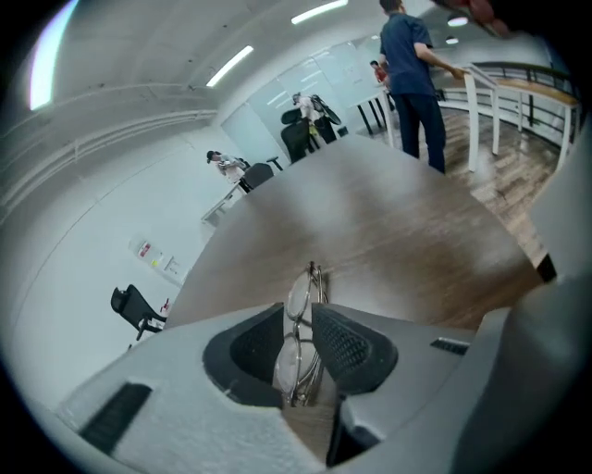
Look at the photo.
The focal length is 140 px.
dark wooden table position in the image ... 398,232
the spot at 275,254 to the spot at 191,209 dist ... 108 in
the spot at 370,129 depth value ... 106 in
